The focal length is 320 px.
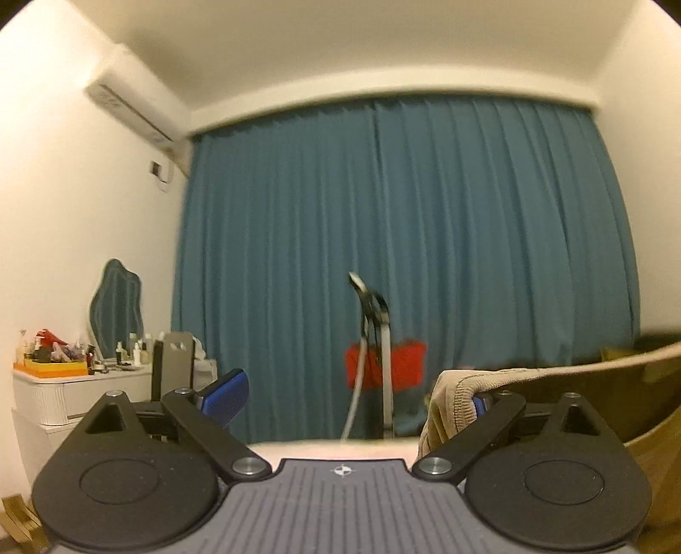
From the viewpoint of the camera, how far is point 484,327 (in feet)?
5.430

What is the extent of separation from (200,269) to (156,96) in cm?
128.3

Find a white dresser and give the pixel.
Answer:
(64,396)

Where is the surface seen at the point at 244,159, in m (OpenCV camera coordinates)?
(-0.777, -1.013, 2.108)

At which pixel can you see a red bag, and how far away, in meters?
(406, 366), 1.348 meters

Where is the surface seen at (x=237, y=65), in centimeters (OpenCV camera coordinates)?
(-77.4, -160.1, 166.7)

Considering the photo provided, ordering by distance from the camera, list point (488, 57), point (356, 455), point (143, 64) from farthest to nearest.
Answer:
point (488, 57) → point (143, 64) → point (356, 455)

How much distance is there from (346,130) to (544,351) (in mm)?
1886

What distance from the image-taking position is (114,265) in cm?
149.9

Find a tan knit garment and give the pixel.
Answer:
[459, 396]

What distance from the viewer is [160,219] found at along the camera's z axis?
1950 millimetres

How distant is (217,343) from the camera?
1.986 m

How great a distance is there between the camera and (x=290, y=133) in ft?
6.747

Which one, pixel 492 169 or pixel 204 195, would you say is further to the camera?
pixel 204 195

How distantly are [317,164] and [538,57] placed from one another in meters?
1.863

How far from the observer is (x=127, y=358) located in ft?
4.951

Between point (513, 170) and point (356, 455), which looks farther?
point (513, 170)

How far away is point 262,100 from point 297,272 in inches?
53.38

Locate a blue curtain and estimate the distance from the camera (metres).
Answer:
(404, 256), 1.803 metres

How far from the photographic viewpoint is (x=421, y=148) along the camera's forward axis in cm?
185.3

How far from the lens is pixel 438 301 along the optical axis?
1.738 m
